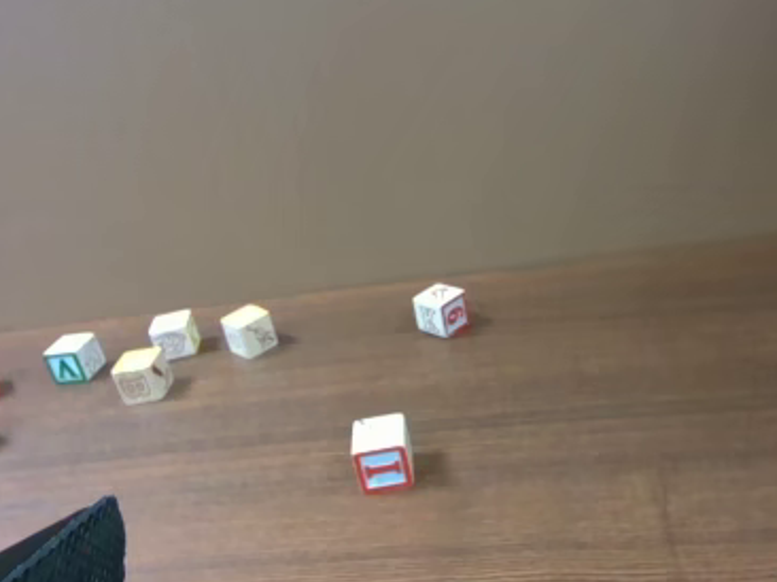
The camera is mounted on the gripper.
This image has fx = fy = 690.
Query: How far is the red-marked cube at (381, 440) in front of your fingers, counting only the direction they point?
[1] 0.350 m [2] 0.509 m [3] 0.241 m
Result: 3
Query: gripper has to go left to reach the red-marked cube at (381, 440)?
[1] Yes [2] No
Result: 1
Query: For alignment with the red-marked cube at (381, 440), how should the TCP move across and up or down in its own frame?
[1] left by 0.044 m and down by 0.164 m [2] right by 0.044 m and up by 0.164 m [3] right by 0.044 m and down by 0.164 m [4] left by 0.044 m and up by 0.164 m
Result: 1
